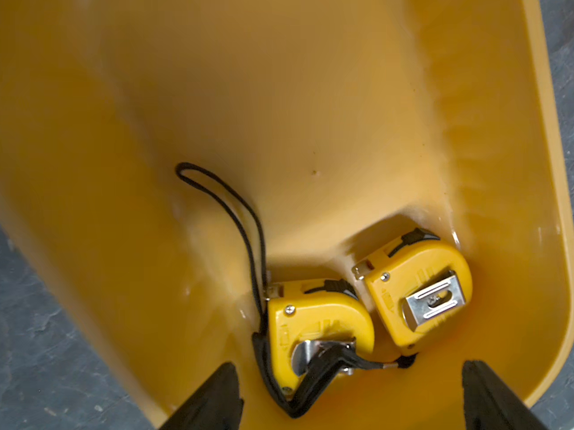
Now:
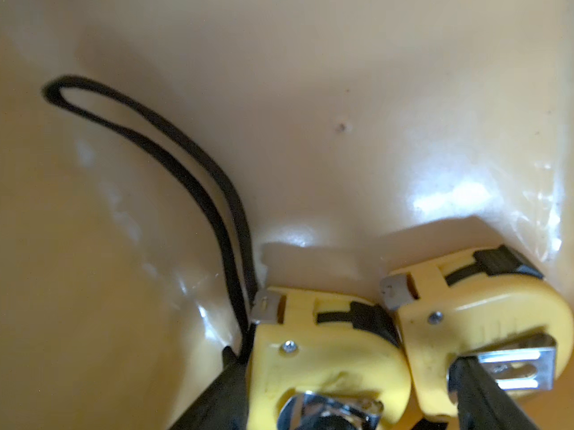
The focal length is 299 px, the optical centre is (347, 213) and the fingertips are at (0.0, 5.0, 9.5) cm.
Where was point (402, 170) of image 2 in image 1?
[352, 193]
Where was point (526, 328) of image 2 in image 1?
[439, 270]
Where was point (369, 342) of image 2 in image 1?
[339, 299]
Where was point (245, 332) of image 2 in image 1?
[262, 313]
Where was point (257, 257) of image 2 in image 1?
[267, 263]
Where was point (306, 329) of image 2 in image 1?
[298, 297]
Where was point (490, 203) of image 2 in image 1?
[406, 203]
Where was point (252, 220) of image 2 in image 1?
[266, 239]
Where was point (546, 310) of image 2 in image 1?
[447, 256]
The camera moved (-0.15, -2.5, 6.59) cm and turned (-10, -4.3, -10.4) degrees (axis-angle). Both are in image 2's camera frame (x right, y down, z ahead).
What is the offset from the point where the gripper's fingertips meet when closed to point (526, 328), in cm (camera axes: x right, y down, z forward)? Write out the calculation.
In image 1: (439, 270)
Lens distortion: small
Without the rotation = (439, 270) rotated by (10, 4.3, 10.4) degrees = (454, 236)
Parallax in y = 236 - 328 = -92 px
Pixels from centre = 236 - 213 = 23 px
Depth = (focal length * move down - pixels from centre * move ahead) / parallax = (299 * (-2.5) - 23 * 6.59) / (-92) = (-747.5 - 151.57) / (-92) = -899.07 / (-92) = 9.8 cm
Right of the camera: about 5.8 cm
Down from the camera: about 3.5 cm
Offset = (right, down, depth) - fingertips = (5.8, 3.5, 9.8) - (0.0, 5.0, 9.5) = (5.8, -1.5, 0.3) cm
Between the fingers? no
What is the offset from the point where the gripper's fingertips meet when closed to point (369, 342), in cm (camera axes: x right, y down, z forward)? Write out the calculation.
In image 1: (339, 299)
Lens distortion: small
Without the rotation = (339, 299) rotated by (10, 4.3, 10.4) degrees = (351, 244)
Parallax in y = 244 - 342 = -98 px
Pixels from centre = 244 - 213 = 31 px
Depth = (focal length * move down - pixels from centre * move ahead) / parallax = (299 * (-2.5) - 31 * 6.59) / (-98) = (-747.5 - 204.29) / (-98) = -951.79 / (-98) = 9.7 cm
Right of the camera: about 0.7 cm
Down from the camera: about 3.9 cm
Offset = (right, down, depth) - fingertips = (0.7, 3.9, 9.7) - (0.0, 5.0, 9.5) = (0.7, -1.1, 0.2) cm
Between the fingers? maybe
